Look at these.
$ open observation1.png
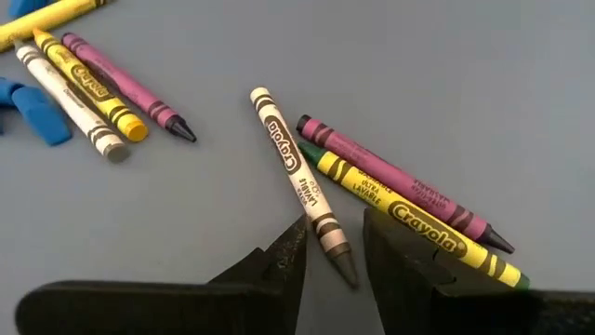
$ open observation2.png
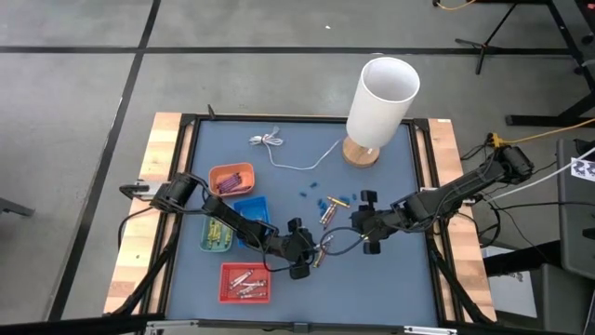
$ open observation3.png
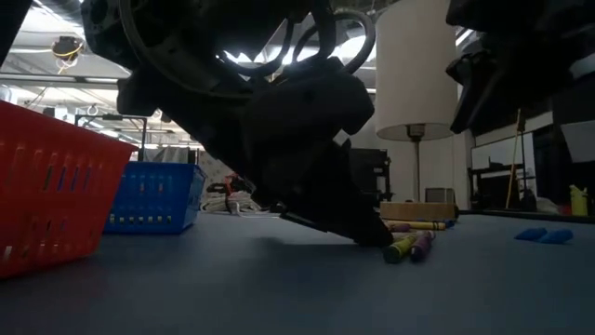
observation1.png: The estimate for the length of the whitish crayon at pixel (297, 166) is 3 inches.
